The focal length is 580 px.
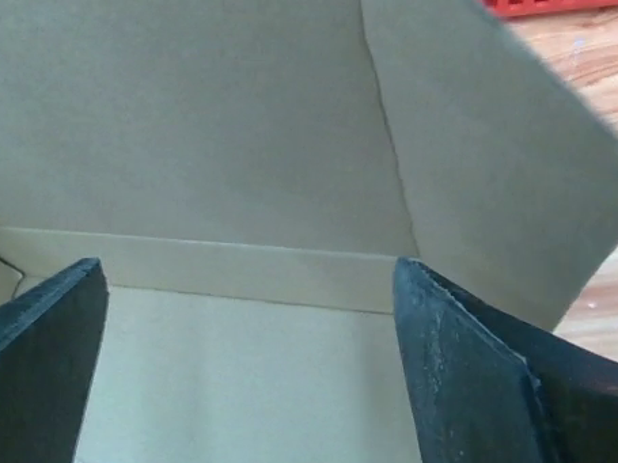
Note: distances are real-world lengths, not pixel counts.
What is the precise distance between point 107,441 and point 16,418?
0.23 m

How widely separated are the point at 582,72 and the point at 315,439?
0.829 feet

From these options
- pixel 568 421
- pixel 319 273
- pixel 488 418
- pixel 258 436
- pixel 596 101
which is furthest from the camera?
pixel 596 101

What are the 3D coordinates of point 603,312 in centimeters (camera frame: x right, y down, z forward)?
(13.7, 3.8, 28.9)

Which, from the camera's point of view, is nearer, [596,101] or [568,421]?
[568,421]

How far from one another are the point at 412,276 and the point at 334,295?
5.26 inches

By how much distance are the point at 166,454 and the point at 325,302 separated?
112 millimetres

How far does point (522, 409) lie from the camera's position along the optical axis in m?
0.09

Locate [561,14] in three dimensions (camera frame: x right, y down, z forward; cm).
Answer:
(15.3, -13.3, 36.7)

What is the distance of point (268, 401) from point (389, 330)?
0.07 meters

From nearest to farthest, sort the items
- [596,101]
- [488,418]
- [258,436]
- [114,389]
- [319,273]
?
[488,418]
[319,273]
[258,436]
[114,389]
[596,101]

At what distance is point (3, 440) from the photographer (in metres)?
0.09

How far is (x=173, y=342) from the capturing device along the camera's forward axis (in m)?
0.32

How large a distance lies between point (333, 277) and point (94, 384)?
15.9 cm

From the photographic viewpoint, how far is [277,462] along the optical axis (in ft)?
0.93

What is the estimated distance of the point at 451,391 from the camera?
0.402 feet

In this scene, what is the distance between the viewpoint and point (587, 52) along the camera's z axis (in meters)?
0.35

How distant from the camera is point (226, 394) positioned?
302 millimetres

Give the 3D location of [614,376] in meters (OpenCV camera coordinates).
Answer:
(0.040, 0.019, 0.082)

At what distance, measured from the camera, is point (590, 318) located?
28.9 centimetres

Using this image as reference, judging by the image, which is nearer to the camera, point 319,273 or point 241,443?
point 319,273

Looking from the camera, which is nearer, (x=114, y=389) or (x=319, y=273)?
(x=319, y=273)

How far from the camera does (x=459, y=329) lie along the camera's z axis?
11.4cm
